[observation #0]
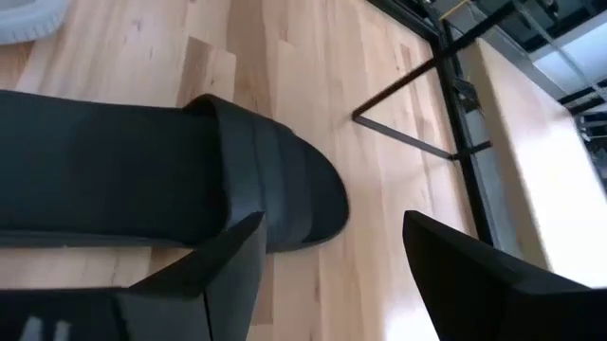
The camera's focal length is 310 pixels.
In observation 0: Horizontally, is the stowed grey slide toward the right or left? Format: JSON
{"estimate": "left"}
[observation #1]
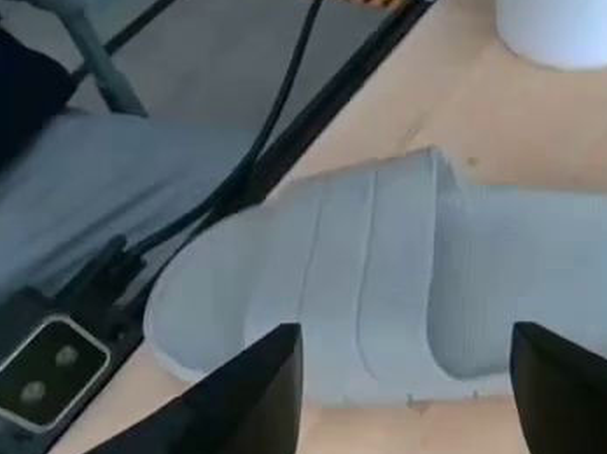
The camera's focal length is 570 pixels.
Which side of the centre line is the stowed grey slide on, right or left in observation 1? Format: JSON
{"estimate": "right"}
